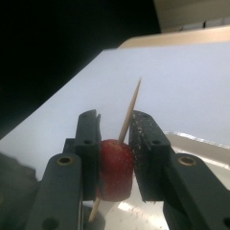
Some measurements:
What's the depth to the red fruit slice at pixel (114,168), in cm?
The distance between the lens and the red fruit slice at pixel (114,168) is 8.8 centimeters.

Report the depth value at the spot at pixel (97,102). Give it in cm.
The spot at pixel (97,102) has a depth from the camera of 39.4 centimeters.

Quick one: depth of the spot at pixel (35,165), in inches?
Relative to the camera, the spot at pixel (35,165) sits at a depth of 12.7 inches.

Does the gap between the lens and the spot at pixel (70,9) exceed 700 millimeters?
yes

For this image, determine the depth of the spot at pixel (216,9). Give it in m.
In camera coordinates, the spot at pixel (216,9) has a depth of 1.391 meters.

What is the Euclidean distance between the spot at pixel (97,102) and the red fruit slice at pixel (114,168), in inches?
The spot at pixel (97,102) and the red fruit slice at pixel (114,168) sit about 12.3 inches from each other.

